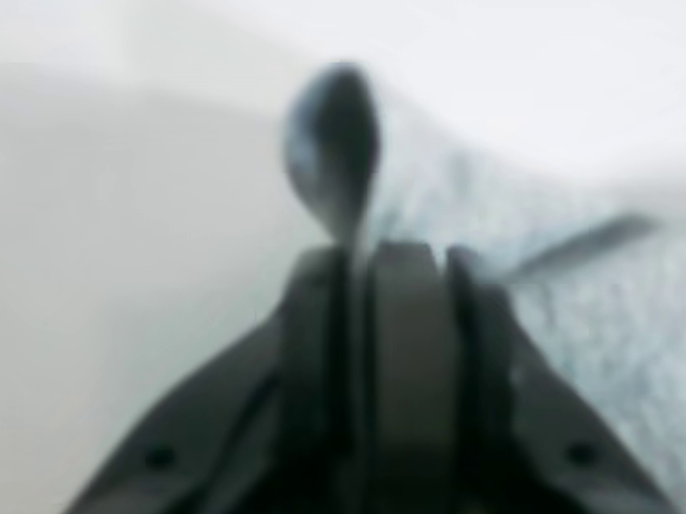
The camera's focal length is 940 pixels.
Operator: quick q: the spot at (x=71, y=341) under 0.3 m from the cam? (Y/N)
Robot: Y
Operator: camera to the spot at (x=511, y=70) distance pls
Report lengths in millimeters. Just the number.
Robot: 149
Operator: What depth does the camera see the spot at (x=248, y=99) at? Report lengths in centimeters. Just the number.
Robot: 15.3
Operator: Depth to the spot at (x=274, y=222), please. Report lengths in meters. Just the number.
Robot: 0.149
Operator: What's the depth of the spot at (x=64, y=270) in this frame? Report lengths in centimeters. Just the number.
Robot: 15.2
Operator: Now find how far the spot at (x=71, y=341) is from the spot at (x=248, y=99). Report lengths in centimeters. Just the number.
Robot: 4.7
